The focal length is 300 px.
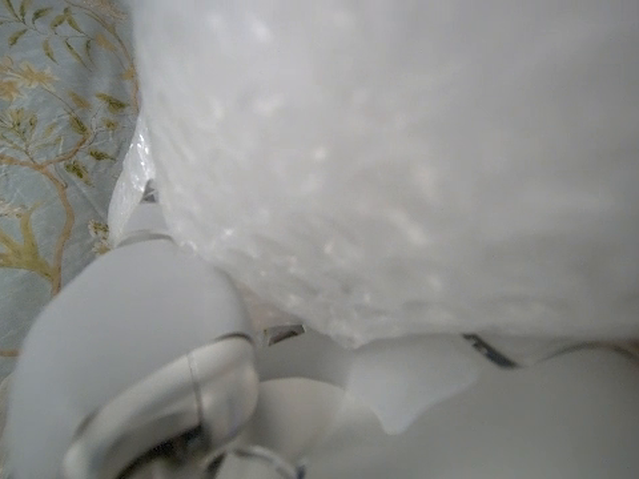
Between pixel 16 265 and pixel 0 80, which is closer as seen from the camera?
pixel 16 265

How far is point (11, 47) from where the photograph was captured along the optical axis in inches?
17.84

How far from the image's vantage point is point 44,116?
16.77 inches

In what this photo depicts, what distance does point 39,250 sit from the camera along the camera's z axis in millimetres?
341

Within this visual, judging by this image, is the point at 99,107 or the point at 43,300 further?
the point at 99,107

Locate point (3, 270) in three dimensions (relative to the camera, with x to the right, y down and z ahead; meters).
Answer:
(-0.366, 0.033, 0.311)

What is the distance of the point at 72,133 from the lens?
0.442m

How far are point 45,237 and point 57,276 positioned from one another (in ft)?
0.169

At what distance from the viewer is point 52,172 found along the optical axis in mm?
394

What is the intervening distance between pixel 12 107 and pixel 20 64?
9.4 cm

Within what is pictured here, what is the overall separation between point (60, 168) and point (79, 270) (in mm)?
152

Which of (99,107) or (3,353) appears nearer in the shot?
(3,353)

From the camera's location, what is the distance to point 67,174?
40.5 centimetres

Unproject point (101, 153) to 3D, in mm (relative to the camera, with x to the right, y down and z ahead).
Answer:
(-358, -129, 459)

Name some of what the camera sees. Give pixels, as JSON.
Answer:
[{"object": "roll", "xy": [434, 159]}]

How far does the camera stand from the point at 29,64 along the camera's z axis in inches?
17.94

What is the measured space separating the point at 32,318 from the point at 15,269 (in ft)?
0.196

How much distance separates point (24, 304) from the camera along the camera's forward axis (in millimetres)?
310
